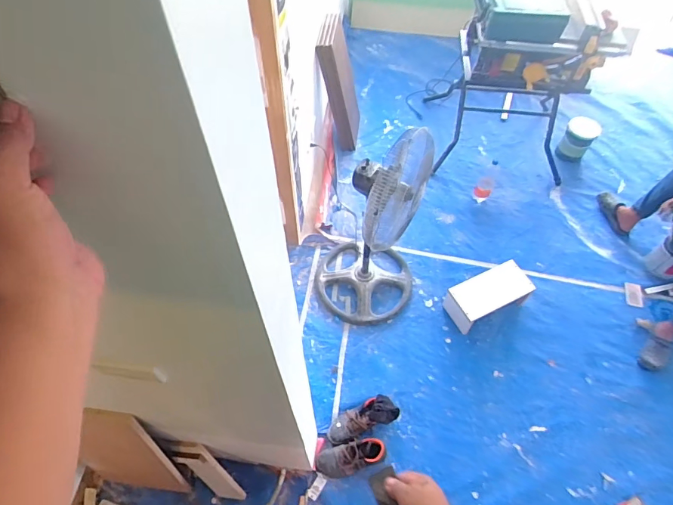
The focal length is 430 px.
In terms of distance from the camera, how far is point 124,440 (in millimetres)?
1215

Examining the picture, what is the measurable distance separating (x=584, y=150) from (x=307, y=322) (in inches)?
72.88

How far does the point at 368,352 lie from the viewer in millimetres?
1878

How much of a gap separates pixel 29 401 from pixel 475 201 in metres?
2.346

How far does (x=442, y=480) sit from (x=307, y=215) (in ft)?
4.653

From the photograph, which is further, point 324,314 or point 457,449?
point 324,314

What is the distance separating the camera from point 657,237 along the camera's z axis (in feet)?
6.211

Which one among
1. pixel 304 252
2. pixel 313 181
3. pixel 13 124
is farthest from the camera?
pixel 313 181

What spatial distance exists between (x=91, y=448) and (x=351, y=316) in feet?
3.585

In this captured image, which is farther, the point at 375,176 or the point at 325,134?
the point at 325,134

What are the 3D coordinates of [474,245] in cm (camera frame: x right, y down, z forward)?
(69.1, -3.6, 214.9)

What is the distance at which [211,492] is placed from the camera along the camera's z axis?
159.7cm

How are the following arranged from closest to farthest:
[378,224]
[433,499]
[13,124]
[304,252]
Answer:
[13,124]
[433,499]
[378,224]
[304,252]

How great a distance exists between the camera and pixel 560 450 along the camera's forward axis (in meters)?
1.623

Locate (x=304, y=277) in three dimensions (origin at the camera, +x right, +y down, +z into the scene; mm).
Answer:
(-158, 123, 2157)

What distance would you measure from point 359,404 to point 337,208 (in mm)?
1044

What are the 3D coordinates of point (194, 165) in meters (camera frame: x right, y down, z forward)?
(-0.092, -0.056, 0.280)

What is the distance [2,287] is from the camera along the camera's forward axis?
22.4 centimetres

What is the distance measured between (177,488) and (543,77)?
7.637 feet

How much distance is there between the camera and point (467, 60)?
7.414 feet

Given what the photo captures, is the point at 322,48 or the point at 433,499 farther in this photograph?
the point at 322,48

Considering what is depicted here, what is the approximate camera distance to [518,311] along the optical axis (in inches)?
76.01

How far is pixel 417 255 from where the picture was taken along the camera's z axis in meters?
2.121
